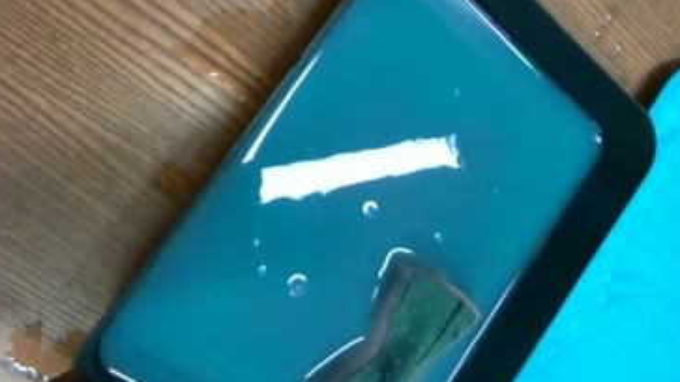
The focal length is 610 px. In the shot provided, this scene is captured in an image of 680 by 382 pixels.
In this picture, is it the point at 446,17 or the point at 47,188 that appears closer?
the point at 47,188

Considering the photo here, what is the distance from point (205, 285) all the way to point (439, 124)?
0.143 metres

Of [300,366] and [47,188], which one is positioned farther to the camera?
[300,366]

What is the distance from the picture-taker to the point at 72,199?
28.3 cm

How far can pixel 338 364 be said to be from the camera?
0.317m

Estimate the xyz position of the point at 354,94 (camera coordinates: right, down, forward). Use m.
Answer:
(0.008, -0.049, 0.307)

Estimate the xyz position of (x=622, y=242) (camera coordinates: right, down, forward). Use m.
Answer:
(0.175, 0.032, 0.361)

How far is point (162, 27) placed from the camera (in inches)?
11.22

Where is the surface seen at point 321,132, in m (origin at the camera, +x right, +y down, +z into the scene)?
(-0.008, -0.029, 0.305)

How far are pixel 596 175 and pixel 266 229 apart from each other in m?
0.190

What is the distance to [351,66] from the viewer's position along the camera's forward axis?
1.001ft

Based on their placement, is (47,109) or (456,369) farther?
(456,369)

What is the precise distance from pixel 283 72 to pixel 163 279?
0.113 metres

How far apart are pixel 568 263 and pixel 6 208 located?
274 mm

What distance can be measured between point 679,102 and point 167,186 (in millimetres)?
304

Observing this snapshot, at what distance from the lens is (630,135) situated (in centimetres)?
32.3

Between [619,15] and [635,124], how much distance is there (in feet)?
0.249

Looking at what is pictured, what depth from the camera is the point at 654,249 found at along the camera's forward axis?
36.8 centimetres

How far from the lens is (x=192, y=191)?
0.971 feet

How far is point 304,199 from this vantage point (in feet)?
1.005

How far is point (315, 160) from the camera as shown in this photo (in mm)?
306
